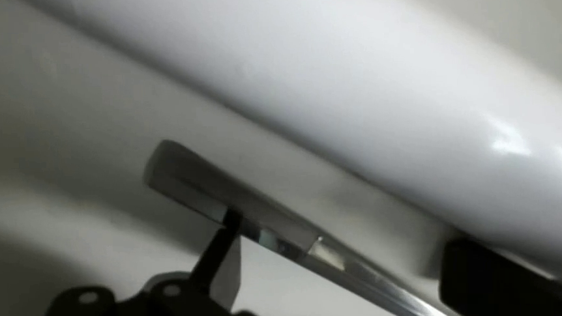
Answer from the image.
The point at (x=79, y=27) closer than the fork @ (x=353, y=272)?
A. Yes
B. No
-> A.
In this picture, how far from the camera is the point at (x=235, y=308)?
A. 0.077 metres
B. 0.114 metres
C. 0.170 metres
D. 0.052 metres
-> C.
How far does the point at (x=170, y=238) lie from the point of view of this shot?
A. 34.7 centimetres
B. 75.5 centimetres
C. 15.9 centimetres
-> C.
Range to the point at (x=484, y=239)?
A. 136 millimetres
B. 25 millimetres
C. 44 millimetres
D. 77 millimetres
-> A.
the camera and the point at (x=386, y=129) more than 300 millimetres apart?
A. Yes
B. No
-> B.
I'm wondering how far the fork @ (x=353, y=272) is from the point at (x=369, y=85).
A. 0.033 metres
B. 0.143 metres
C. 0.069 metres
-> C.
